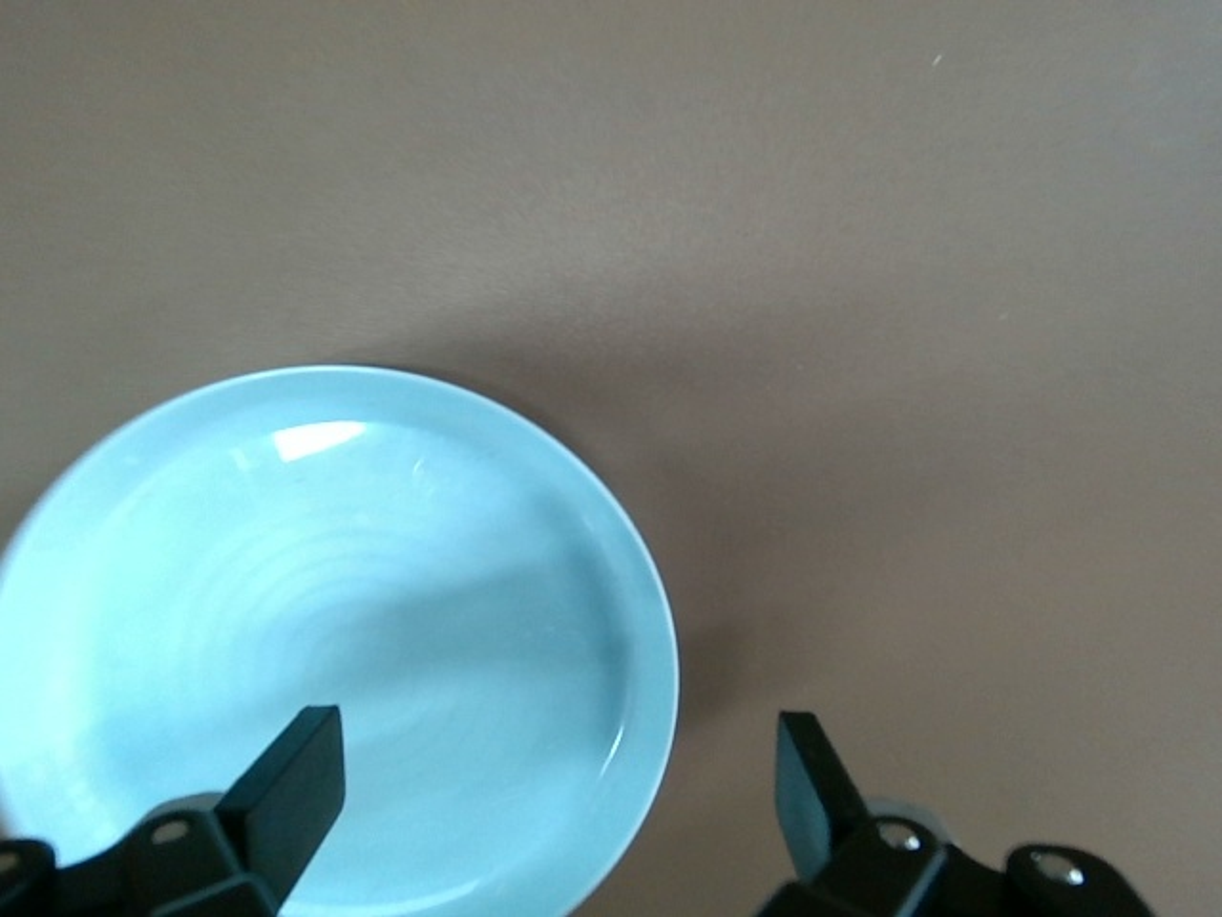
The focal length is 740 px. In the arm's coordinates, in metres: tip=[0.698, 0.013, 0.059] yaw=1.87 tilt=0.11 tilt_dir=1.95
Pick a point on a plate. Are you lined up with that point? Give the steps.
Plate: pixel (371, 543)
Where the gripper would land: (555, 632)
Gap right in the image ≈ -0.054 m
Gap up in the image ≈ 0.030 m
Image right, in the arm's axes = (cos(yaw), sin(yaw)) = (cos(1.87), sin(1.87)) = (-0.295, 0.956)
Image up, in the arm's axes = (-sin(yaw), cos(yaw)) = (-0.956, -0.295)
Move = gap right × image right + gap up × image up = -0.054 × (-0.295, 0.956) + 0.030 × (-0.956, -0.295) = (-0.013, -0.060) m
Goal = tip + move = (0.698, 0.013) + (-0.013, -0.060) = (0.685, -0.047) m
Distance to move = √((-0.013)² + (-0.060)²) = 0.061 m
Lined up (within 0.02 m)? 0.061 ≥ 0.02, so no
